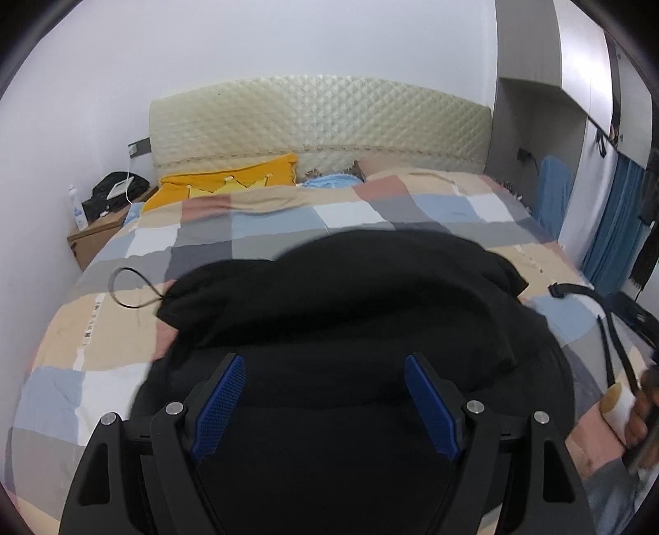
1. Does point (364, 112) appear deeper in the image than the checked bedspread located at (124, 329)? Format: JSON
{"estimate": true}
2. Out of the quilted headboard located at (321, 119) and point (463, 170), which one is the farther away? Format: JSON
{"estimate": "point (463, 170)"}
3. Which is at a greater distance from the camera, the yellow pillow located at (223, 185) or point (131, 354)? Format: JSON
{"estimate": "yellow pillow located at (223, 185)"}
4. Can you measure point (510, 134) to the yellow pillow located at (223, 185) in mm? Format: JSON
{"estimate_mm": 1607}
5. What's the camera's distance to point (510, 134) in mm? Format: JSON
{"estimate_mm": 1016}
